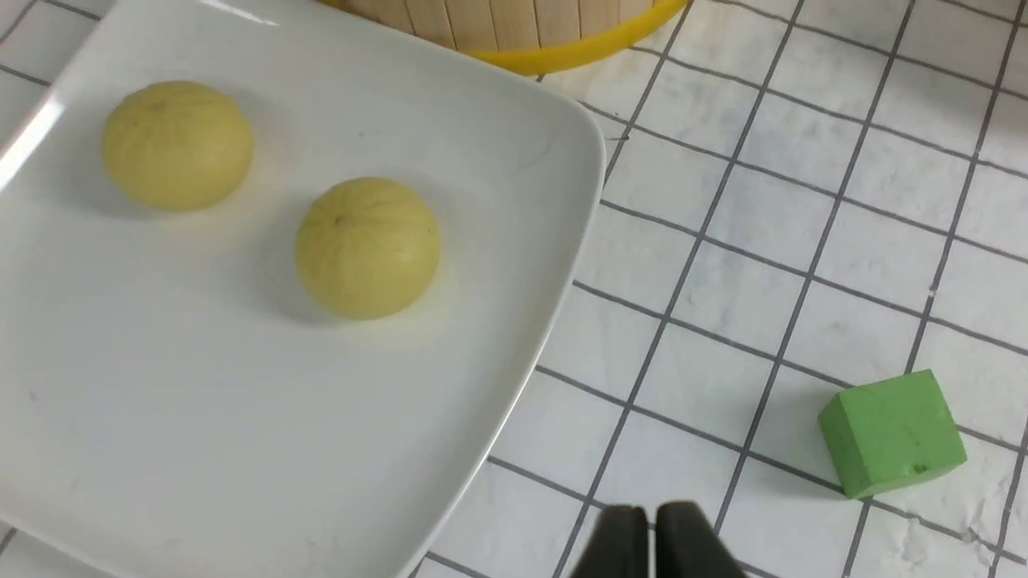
Before I pick it up, is the green cube wider than 2 centimetres? (Y/N) -> Y
What is the depth value of the plate at pixel x=245, y=438? -> 32.2 centimetres
